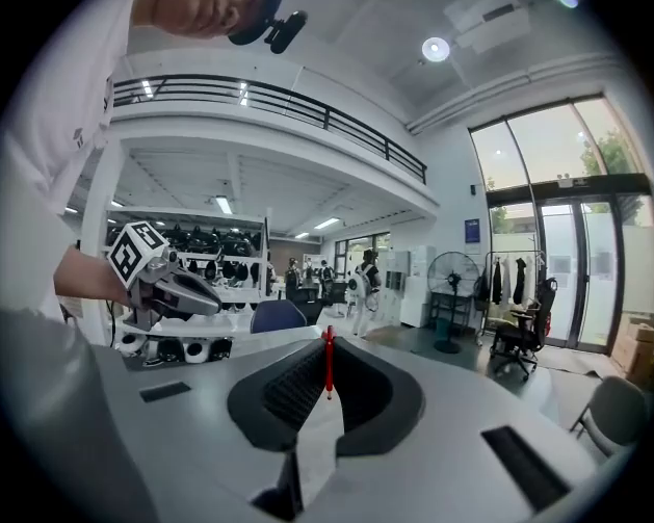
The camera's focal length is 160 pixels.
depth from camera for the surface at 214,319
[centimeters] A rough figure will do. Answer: 172 centimeters
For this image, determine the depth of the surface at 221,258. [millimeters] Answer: 1360 millimeters
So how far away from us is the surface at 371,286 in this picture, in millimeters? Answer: 2432 millimeters
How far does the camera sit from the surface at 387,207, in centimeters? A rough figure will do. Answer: 358 centimeters
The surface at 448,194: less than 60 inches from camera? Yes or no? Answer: no
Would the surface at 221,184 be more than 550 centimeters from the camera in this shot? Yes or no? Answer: no
